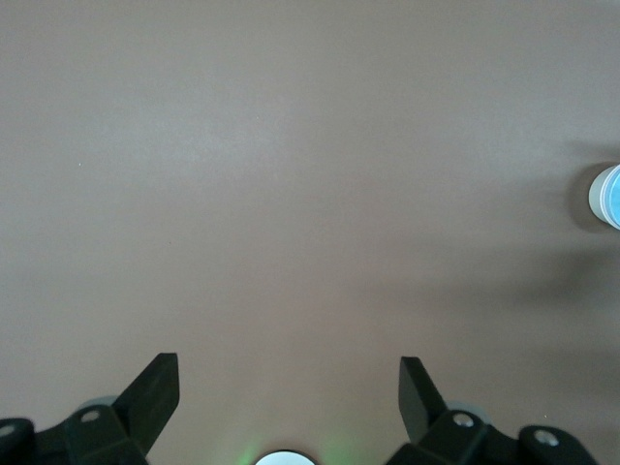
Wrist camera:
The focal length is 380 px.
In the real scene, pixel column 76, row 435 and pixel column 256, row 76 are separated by 62.2 cm, point to point.
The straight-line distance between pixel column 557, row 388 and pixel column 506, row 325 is 15.6 cm.
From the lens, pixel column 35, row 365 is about 70.8 cm away.
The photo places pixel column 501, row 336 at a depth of 67.2 cm.
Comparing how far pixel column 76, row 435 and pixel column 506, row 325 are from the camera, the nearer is pixel column 76, row 435.
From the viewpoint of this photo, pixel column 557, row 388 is 68.0 cm away.
